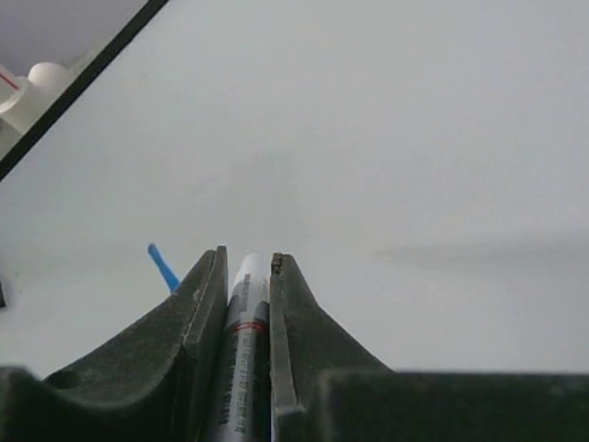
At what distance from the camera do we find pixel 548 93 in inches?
9.99

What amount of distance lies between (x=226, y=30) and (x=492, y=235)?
13.8 cm

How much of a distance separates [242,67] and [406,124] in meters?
0.071

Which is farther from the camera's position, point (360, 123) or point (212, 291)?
point (360, 123)

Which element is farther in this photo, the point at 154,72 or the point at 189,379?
the point at 154,72

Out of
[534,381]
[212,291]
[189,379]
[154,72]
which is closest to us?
[534,381]

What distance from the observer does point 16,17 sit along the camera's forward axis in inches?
30.16

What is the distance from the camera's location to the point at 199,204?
0.819 ft

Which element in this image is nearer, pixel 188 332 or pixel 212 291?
pixel 188 332

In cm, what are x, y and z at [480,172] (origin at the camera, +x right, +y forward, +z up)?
(7.7, 25.4, 2.0)

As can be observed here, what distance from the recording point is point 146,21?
0.244m

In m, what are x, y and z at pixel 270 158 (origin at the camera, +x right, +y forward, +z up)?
(-0.010, 0.250, 0.026)

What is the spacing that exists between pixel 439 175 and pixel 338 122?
0.155ft

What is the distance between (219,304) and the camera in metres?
0.124

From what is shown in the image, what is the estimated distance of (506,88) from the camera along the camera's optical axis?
0.829 ft

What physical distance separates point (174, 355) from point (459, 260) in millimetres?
192

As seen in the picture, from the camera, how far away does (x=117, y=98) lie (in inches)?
9.66

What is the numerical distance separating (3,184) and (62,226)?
0.098ft

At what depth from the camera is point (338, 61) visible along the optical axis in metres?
0.248

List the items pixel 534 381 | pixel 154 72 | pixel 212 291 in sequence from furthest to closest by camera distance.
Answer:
pixel 154 72
pixel 212 291
pixel 534 381

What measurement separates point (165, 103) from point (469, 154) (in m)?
0.126

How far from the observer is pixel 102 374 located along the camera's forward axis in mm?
76

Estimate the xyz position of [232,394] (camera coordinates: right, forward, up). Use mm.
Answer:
(-9, 89, -25)
